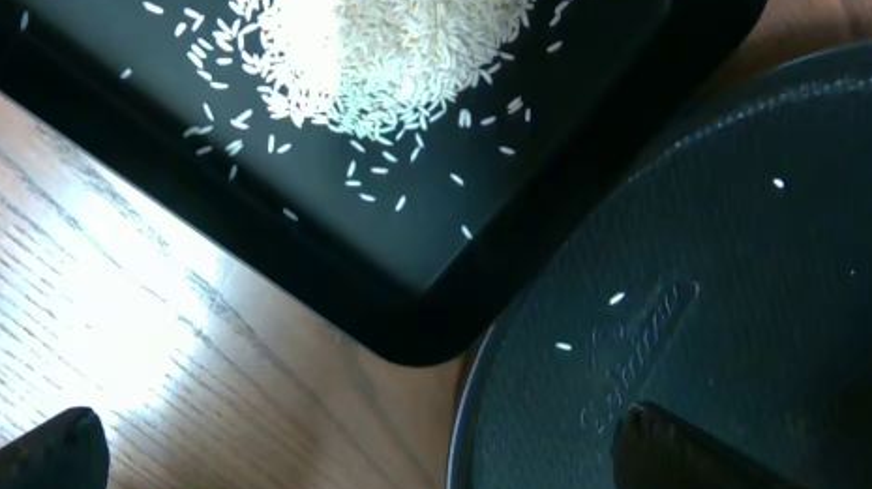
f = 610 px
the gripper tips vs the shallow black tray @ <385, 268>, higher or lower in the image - lower
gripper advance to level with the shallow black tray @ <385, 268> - 14.4 centimetres
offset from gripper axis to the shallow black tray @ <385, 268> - right: 1.0 centimetres / down: 5.4 centimetres
